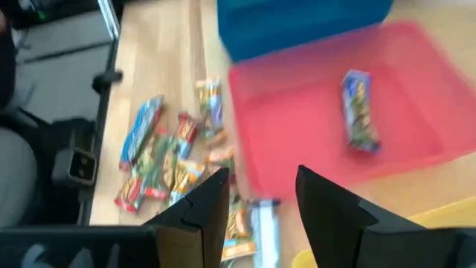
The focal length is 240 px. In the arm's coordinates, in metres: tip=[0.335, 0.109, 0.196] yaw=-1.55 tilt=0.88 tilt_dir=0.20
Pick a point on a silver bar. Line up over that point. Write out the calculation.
Silver bar: pixel (260, 222)
Spot straight below the gripper: (284, 231)
Offset right in the image ~ -0.025 m
Offset up in the image ~ 0.008 m
Image right, in the arm's axes = (cos(yaw), sin(yaw)) = (cos(-1.55), sin(-1.55)) = (0.021, -1.000)
Image up, in the arm's axes = (-sin(yaw), cos(yaw)) = (1.000, 0.021)
Move = offset right * image right + offset up * image up = -0.025 * (0.021, -1.000) + 0.008 * (1.000, 0.021) = (0.007, 0.025) m
Goal = tip + move = (0.335, 0.109) + (0.007, 0.025) = (0.342, 0.134) m
Length of the move = sqrt(0.007**2 + 0.025**2) = 0.026 m
Lined up to begin with (within 0.02 m)? 0.026 >= 0.02, so no
